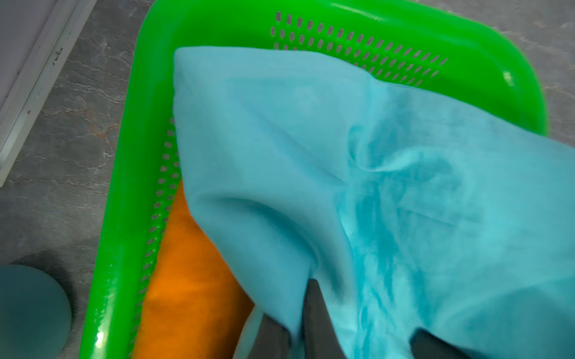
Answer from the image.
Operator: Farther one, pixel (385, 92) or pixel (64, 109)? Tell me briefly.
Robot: Pixel (64, 109) is the more distant one.
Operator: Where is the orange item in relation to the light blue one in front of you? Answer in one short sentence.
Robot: The orange item is partly underneath the light blue one, showing on its left side.
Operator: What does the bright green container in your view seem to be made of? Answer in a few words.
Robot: Perforated molded plastic
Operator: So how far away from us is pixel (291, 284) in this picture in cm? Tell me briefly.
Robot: I'd say 7.4 centimetres.
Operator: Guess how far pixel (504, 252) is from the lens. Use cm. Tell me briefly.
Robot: That's 9.8 centimetres.
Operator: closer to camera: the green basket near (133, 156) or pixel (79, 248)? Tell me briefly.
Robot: The closer one is the green basket near (133, 156).
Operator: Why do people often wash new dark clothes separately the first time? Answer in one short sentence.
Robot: The dye can run and stain other clothes.
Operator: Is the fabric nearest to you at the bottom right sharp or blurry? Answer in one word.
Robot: Blurry
